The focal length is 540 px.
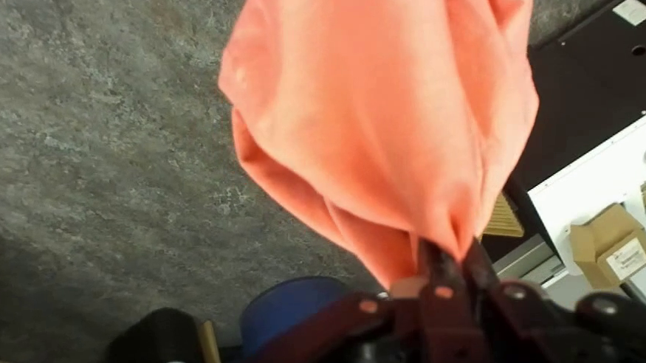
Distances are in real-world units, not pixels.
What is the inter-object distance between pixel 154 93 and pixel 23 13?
0.327 m

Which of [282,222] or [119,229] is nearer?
[119,229]

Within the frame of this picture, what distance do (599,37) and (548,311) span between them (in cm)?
166.6

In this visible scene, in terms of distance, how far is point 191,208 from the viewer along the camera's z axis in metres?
1.706

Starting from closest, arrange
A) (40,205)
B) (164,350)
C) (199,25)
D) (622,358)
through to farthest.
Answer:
(622,358) < (199,25) < (40,205) < (164,350)

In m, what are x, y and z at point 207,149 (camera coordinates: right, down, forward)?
(-0.329, -0.091, 1.572)

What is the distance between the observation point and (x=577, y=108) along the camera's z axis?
1.431m

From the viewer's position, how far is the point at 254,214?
1802 millimetres

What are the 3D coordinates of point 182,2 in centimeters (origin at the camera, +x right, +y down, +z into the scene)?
(-32.0, -41.0, 127.1)

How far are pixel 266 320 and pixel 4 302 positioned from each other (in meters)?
0.853

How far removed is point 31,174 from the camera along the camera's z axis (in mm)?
1451

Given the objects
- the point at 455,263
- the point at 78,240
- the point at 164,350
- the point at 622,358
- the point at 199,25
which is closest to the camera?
the point at 622,358

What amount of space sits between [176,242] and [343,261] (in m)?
0.658

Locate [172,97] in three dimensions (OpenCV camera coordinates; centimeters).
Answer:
(-38.8, -21.6, 142.6)

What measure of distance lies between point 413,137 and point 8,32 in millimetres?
1280

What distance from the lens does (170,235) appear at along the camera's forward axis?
1757 mm

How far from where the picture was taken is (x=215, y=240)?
72.17 inches

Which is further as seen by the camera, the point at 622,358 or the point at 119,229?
the point at 119,229

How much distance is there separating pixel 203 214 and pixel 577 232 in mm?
1137

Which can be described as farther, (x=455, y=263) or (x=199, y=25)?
(x=199, y=25)

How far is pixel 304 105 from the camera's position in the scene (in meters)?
0.198

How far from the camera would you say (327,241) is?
2.004 m

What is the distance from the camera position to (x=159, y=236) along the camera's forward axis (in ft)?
5.714
